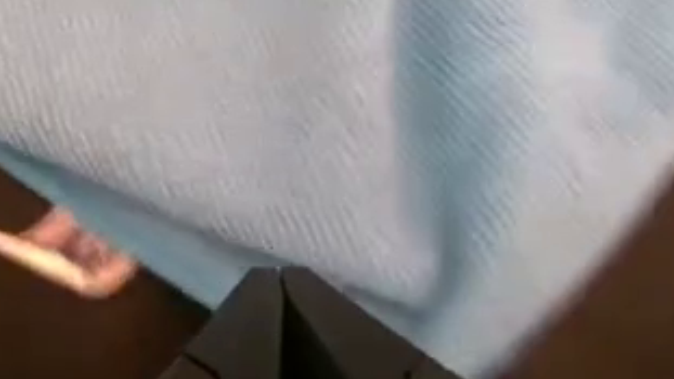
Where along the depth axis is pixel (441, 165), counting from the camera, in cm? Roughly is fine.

Approximately 15 cm

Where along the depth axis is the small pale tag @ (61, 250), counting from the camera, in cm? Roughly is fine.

Approximately 14 cm

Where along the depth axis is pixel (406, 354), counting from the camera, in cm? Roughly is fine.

Approximately 8 cm

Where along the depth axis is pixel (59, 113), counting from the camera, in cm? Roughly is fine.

Approximately 13 cm

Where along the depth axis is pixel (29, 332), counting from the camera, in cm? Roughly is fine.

Approximately 14 cm

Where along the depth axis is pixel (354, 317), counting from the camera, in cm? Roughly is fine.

Approximately 9 cm

